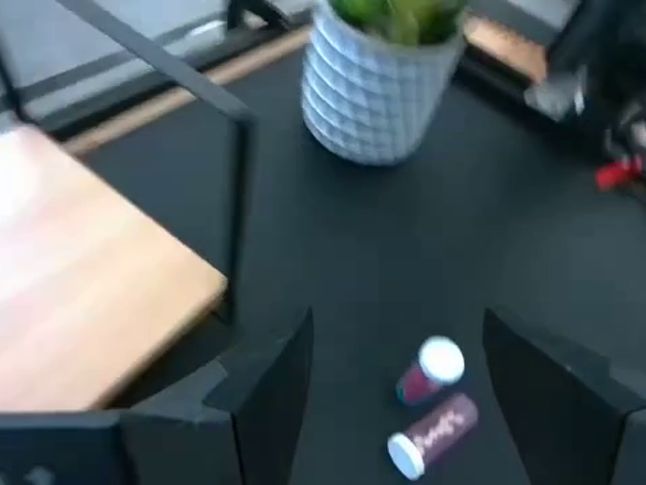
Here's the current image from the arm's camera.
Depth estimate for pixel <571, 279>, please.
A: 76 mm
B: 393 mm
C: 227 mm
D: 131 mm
B
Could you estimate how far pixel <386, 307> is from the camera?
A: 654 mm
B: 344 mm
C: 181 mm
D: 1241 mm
B
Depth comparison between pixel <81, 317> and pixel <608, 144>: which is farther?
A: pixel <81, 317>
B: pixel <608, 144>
B
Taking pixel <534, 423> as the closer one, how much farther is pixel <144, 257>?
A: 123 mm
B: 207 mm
B
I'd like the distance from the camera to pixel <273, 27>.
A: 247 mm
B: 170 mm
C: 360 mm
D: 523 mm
D
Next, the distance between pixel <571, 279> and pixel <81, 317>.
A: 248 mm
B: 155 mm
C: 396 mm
C
